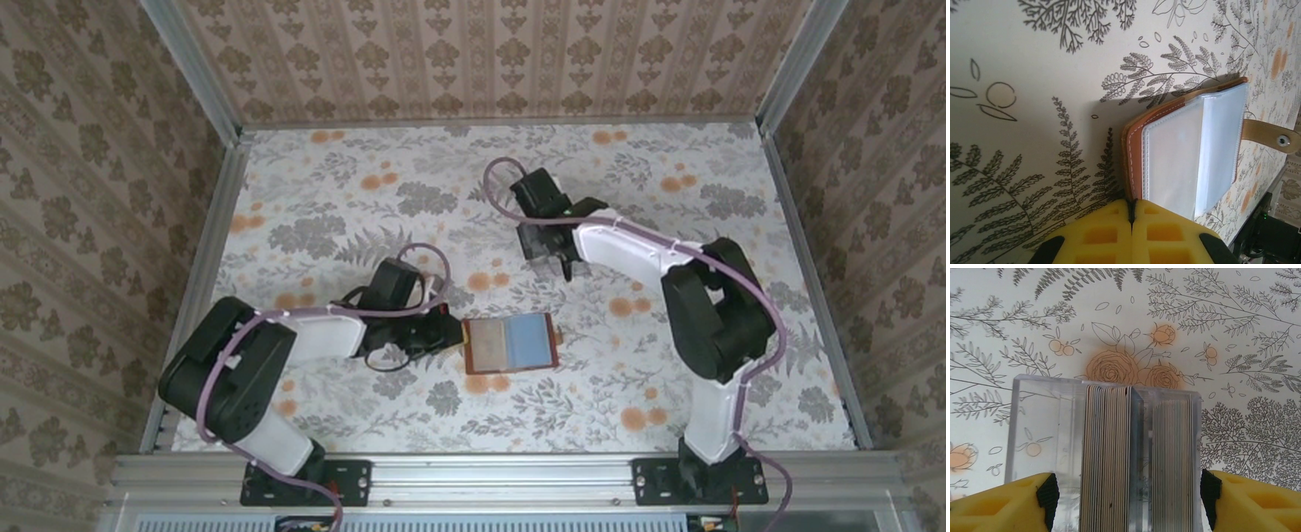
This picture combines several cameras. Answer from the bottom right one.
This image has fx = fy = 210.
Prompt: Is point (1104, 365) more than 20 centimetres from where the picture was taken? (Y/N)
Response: N

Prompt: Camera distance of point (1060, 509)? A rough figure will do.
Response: ~15 centimetres

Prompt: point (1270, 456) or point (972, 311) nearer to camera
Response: point (972, 311)

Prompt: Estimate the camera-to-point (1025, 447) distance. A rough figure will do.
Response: ~15 centimetres

